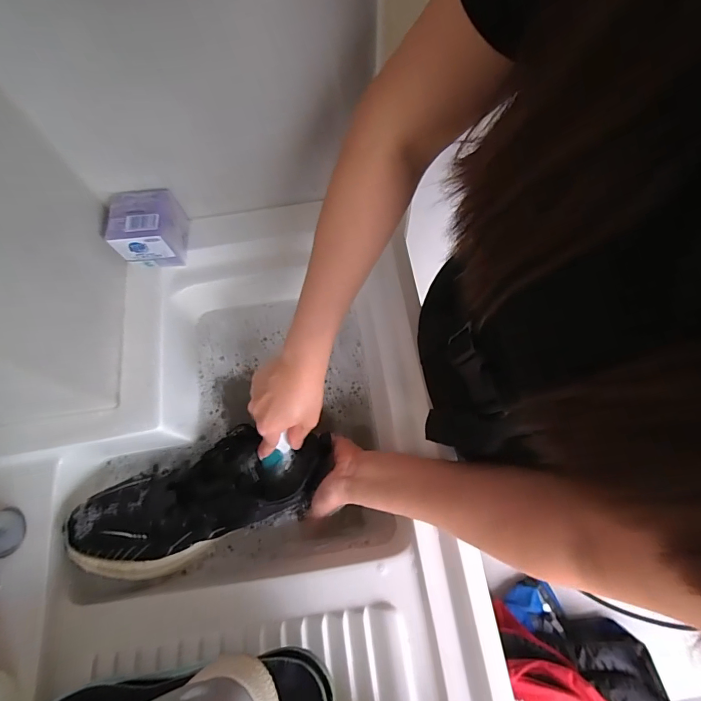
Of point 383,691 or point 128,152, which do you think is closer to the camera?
point 383,691

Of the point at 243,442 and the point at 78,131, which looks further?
the point at 243,442

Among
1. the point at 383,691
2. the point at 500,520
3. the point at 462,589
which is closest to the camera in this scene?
the point at 500,520

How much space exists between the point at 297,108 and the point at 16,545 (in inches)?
22.42

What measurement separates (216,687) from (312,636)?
0.361ft

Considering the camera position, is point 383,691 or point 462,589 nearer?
point 383,691

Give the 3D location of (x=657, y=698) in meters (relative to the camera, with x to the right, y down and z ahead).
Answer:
(0.744, 0.844, 0.984)

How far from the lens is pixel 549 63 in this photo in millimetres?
226

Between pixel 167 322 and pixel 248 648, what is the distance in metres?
0.397

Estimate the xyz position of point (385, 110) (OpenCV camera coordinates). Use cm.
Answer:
(2.5, -17.0, 28.7)

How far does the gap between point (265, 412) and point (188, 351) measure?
0.642 ft

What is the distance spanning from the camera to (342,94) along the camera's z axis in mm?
444

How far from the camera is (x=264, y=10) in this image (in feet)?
1.205

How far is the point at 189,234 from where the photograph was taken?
55.2cm

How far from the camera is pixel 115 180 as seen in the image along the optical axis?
480mm

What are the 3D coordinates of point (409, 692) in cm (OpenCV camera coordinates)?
(5.7, 33.1, 39.3)

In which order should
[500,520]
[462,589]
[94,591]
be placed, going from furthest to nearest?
[462,589]
[94,591]
[500,520]

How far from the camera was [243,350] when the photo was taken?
1.901 feet

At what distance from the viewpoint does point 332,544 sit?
486 mm

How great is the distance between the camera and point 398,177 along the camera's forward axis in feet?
1.097

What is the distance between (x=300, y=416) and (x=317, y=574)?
170 mm

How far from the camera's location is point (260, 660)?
370mm

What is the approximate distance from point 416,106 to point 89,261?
440 millimetres
